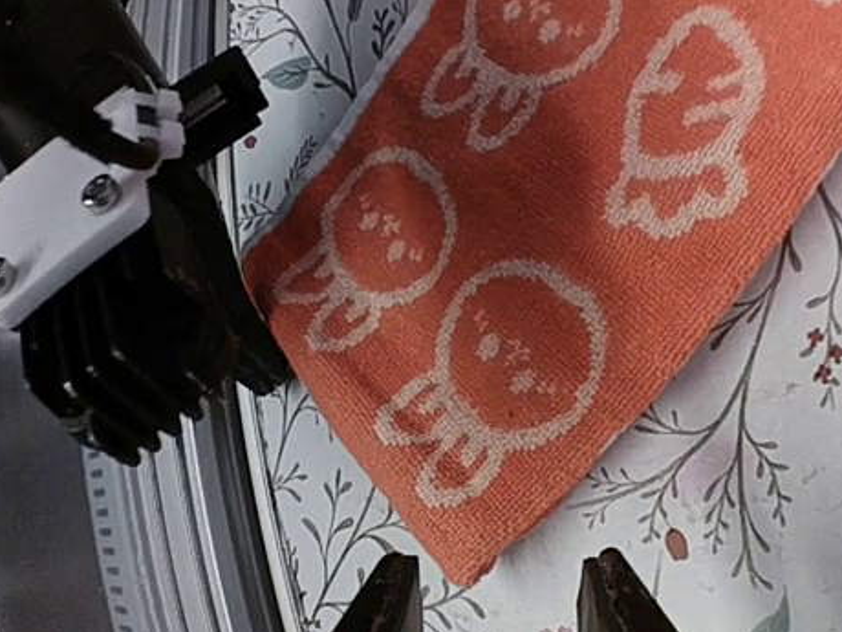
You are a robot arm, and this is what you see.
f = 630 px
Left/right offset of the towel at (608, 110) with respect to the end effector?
2.8cm right

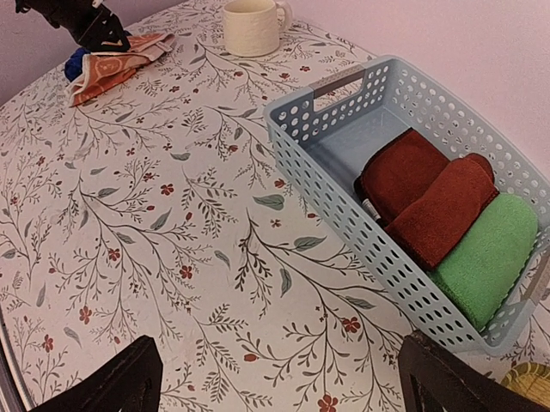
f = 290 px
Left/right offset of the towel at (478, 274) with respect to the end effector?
16.4cm right

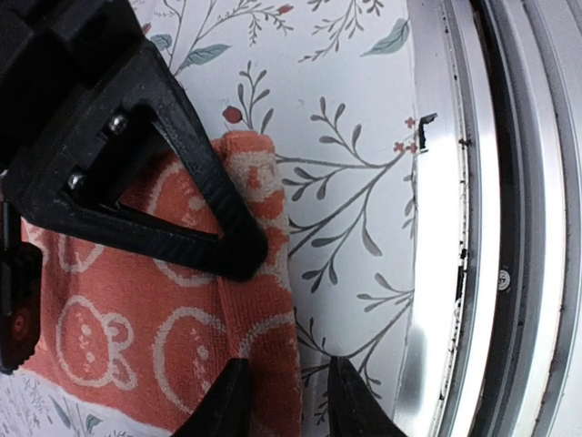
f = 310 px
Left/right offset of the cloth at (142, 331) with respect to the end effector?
6.4cm left

